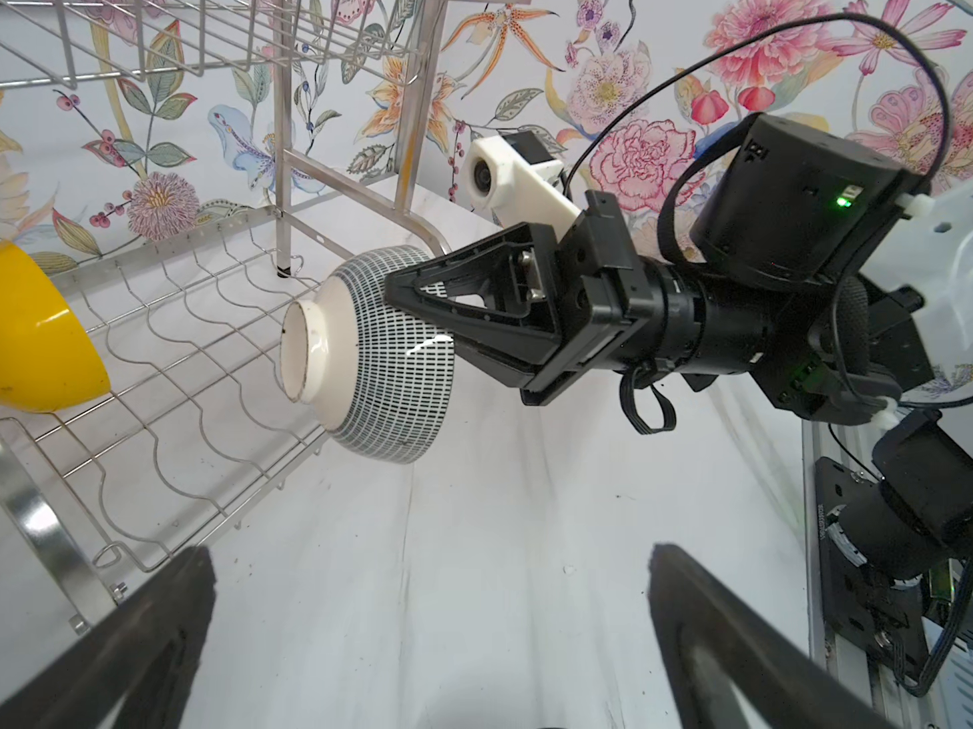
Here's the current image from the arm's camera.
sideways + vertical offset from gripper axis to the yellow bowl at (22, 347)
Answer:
234 millimeters to the left / 43 millimeters down
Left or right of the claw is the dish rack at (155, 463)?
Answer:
left
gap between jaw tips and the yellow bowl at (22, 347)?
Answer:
290 millimeters
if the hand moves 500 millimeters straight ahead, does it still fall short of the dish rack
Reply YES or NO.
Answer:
NO
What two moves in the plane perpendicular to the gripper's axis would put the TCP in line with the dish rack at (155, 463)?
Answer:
213 millimeters to the left / 166 millimeters down
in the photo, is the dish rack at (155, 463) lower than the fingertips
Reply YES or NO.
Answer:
NO
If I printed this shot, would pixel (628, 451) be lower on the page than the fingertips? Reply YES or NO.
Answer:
NO
